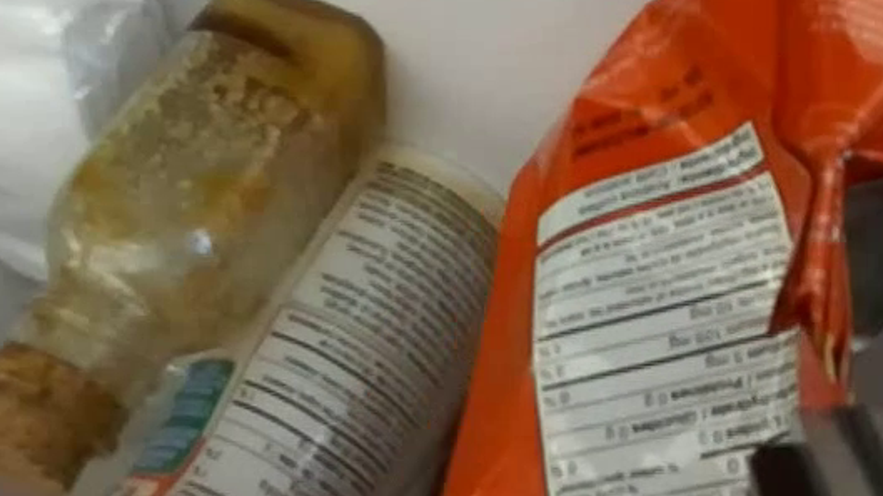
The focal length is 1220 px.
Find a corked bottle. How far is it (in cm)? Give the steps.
Location: (206, 184)
Edge pixels: (7, 475), (329, 5)
Size in pixels = √((329 − 7)² + (475 − 5)²) = 570 px
Physical size ≈ 12.4 cm
Depth = focal length × physical size ÷ size in pixels = 1220 × 12.4 ÷ 570 = 26.5 cm
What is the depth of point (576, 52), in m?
0.263
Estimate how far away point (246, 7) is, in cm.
28.0
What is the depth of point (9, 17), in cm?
27.7
